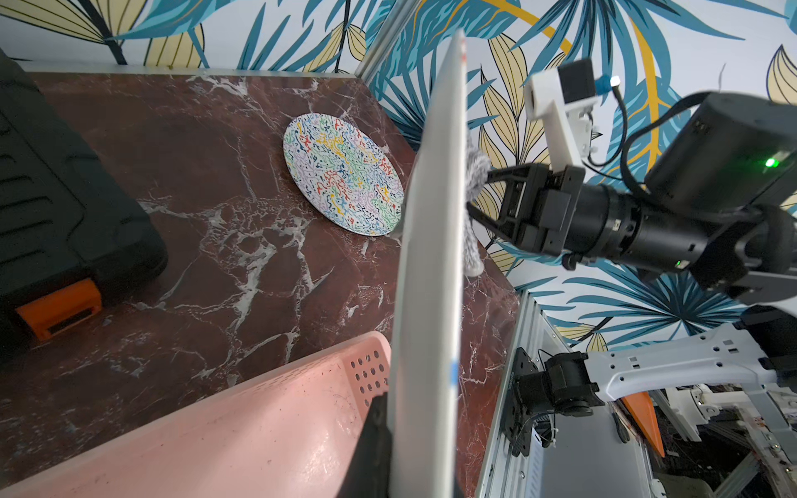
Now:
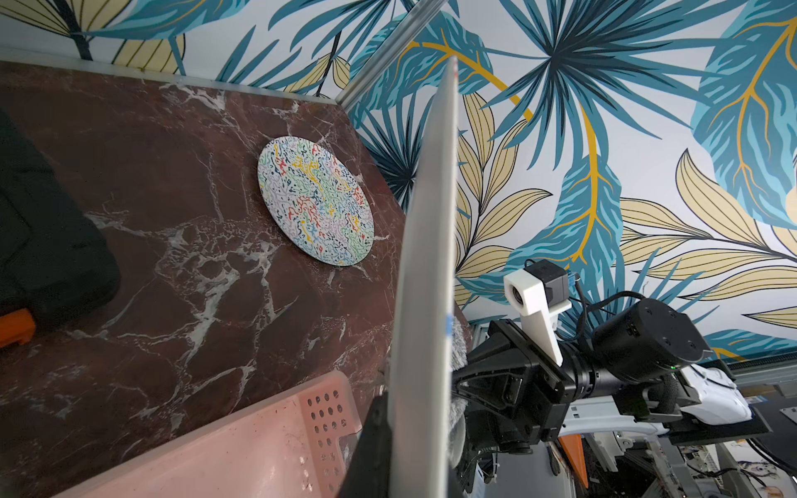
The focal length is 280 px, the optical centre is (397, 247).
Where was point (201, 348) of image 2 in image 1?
[248, 317]
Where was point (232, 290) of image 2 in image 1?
[271, 263]
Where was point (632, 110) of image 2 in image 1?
[702, 11]
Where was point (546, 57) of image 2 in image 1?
out of view
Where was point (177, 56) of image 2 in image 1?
[198, 48]
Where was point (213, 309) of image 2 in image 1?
[255, 281]
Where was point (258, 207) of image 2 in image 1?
[288, 185]
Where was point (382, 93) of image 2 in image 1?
[401, 57]
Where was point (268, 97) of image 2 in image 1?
[288, 78]
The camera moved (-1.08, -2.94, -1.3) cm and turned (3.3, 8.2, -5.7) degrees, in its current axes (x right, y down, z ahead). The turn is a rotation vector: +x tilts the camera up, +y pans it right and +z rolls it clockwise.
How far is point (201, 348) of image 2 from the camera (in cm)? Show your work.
Same point in image 1: (248, 317)
Lens distortion: small
With the camera's turn undone = (248, 317) rotated by (-3.3, -8.2, 5.7) degrees = (181, 323)
Disparity in y = 323 - 348 = -25 px
Pixels from centre = 323 - 247 = 76 px
Depth = (focal length · move down - pixels from centre · move ahead) / disparity = (280 · (-2.94) - 76 · (-1.3)) / (-25) = (-823.2 - (-98.8)) / (-25) = -724.4 / (-25) = 29.0 cm
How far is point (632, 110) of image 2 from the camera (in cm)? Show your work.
Same point in image 1: (702, 11)
Lens distortion: small, but non-square pixels can throw off triangulation
Depth by eye ≈ 55.6 cm
